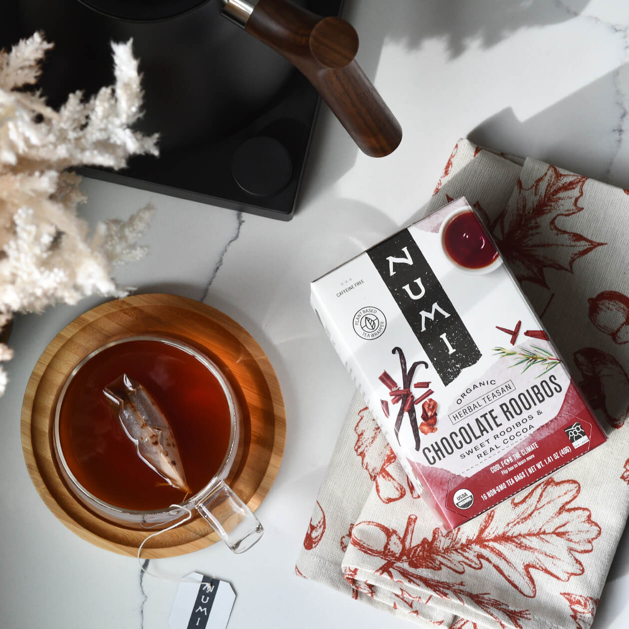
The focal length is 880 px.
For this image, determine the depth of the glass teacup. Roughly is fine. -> The distance from the camera to the glass teacup is 0.46 metres.
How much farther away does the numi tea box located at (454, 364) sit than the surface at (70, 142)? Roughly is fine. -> Along the depth axis, the numi tea box located at (454, 364) lies beyond the surface at (70, 142) by 0.08 metres.
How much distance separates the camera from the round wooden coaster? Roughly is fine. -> The range from the camera to the round wooden coaster is 0.49 metres.
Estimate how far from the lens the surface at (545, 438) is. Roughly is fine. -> Seen from the camera, the surface at (545, 438) lies at a depth of 0.42 metres.
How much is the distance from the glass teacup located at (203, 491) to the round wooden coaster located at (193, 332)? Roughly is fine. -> In the real scene, the glass teacup located at (203, 491) and the round wooden coaster located at (193, 332) are separated by 0.09 metres, point to point.
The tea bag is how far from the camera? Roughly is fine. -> From the viewpoint of this photo, the tea bag is 0.46 metres away.
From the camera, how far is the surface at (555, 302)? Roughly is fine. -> The surface at (555, 302) is at a depth of 0.46 metres.
